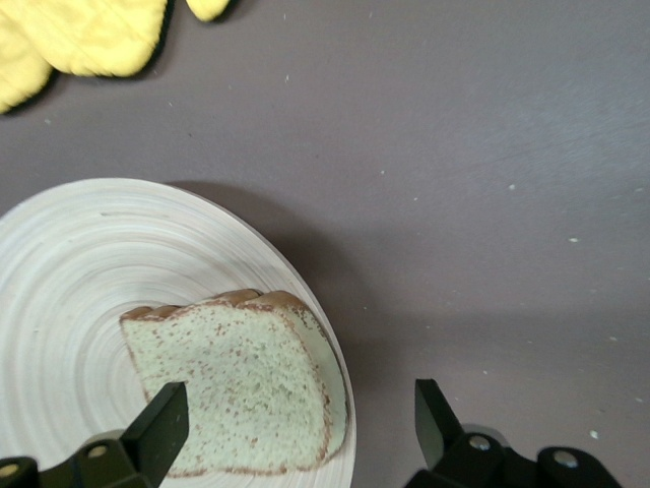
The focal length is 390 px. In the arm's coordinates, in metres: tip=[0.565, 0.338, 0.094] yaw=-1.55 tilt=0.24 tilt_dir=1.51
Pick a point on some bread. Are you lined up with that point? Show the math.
Bread: at (254, 358)
Where the gripper would land: (328, 346)
Offset right in the picture ≈ -0.041 m
Offset up in the picture ≈ -0.007 m
Picture right, in the arm's axes = (cos(yaw), sin(yaw)) = (cos(-1.55), sin(-1.55)) = (0.021, -1.000)
Picture up, in the arm's axes = (-sin(yaw), cos(yaw)) = (1.000, 0.021)
Move = offset right × picture right + offset up × picture up = -0.041 × (0.021, -1.000) + (-0.007) × (1.000, 0.021) = (-0.008, 0.041) m
Target = tip + move = (0.565, 0.338) + (-0.008, 0.041) = (0.557, 0.379) m
Length of the move = √((-0.008)² + 0.041²) = 0.042 m
Lined up (within 0.02 m)? 0.042 ≥ 0.02, so no
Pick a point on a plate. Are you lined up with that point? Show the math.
Plate: at (93, 249)
Where the gripper would land: (328, 346)
Offset right in the picture ≈ -0.155 m
Offset up in the picture ≈ 0.050 m
Picture right, in the arm's axes = (cos(yaw), sin(yaw)) = (cos(-1.55), sin(-1.55)) = (0.021, -1.000)
Picture up, in the arm's axes = (-sin(yaw), cos(yaw)) = (1.000, 0.021)
Move = offset right × picture right + offset up × picture up = -0.155 × (0.021, -1.000) + 0.050 × (1.000, 0.021) = (0.047, 0.156) m
Target = tip + move = (0.565, 0.338) + (0.047, 0.156) = (0.612, 0.494) m
Length of the move = √(0.047² + 0.156²) = 0.163 m
Lined up (within 0.02 m)? 0.163 ≥ 0.02, so no
